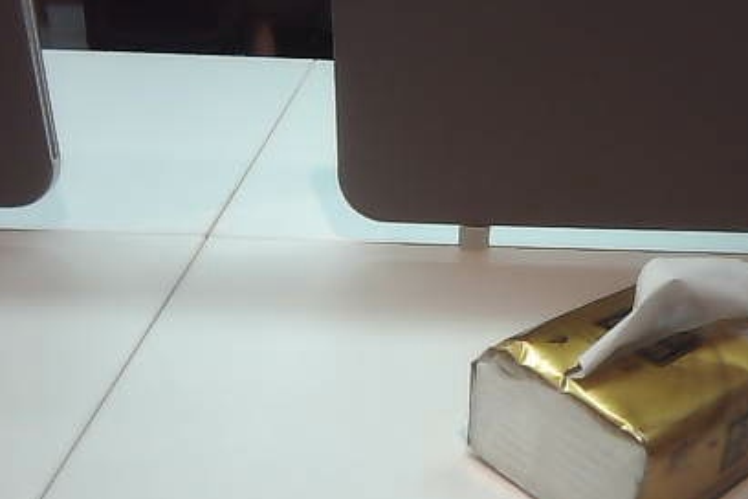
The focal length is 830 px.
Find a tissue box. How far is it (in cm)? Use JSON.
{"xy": [644, 422], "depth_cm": 32.7}
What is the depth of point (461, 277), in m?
0.588
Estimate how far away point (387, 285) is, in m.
0.570
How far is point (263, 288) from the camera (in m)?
0.557
